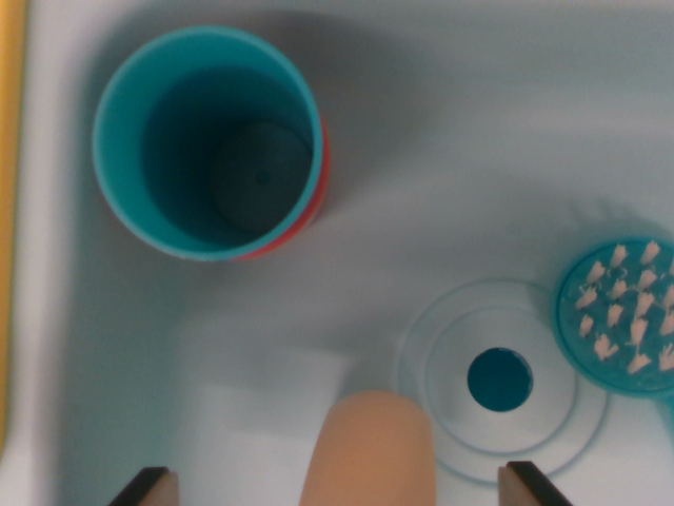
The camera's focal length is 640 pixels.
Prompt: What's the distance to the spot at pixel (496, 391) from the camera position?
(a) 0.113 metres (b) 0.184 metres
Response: b

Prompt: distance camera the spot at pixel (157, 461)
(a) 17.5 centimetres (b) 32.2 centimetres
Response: a

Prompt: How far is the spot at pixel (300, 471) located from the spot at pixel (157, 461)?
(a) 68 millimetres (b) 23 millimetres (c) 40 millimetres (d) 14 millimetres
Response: c

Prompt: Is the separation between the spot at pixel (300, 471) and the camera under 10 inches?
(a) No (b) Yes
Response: b

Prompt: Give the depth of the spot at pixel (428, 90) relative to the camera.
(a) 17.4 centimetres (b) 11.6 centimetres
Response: a

